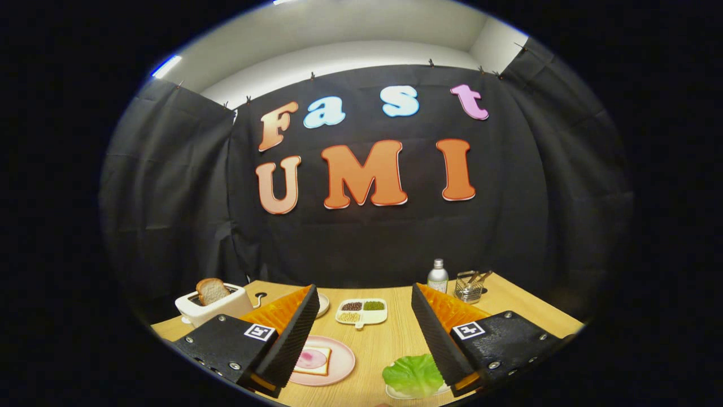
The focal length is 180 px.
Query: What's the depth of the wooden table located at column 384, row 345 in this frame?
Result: 0.330 m
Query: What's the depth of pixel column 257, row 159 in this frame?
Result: 0.922 m
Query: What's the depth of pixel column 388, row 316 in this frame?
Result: 0.466 m
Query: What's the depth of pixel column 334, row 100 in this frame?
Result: 0.861 m
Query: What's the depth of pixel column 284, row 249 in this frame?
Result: 0.867 m
